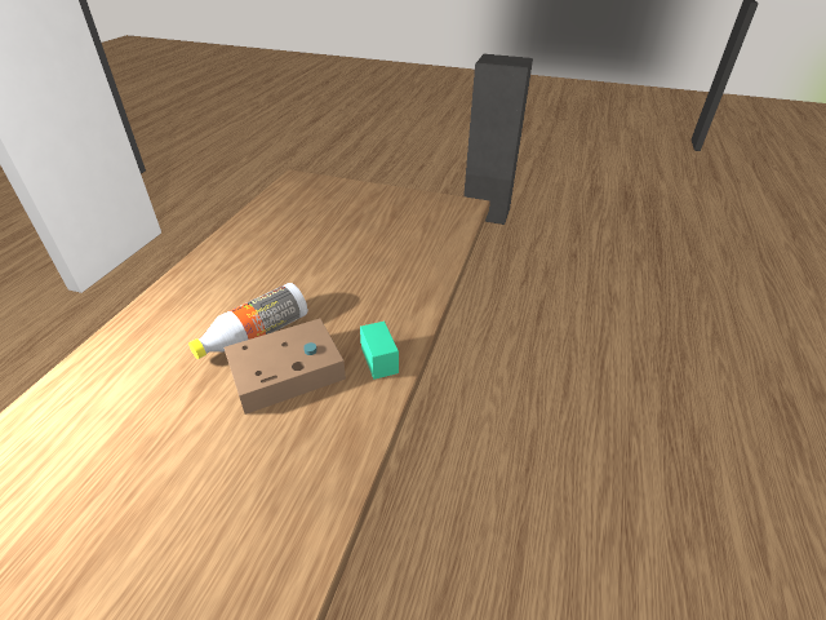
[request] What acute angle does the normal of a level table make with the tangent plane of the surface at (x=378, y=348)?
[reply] 89°
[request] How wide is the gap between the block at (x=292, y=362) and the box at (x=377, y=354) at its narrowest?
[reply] 4.1 centimetres
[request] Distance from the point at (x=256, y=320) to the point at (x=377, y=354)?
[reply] 21.3 centimetres
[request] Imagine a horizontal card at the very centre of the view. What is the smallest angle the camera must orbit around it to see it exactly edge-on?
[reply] 40°
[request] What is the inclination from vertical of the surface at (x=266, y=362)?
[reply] 90°
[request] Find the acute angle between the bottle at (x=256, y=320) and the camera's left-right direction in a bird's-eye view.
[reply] 44°
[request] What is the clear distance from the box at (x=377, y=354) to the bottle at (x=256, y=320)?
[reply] 11.8 centimetres
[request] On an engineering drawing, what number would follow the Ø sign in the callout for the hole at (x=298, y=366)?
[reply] 2.0 centimetres
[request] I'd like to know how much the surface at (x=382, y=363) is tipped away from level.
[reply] 90°
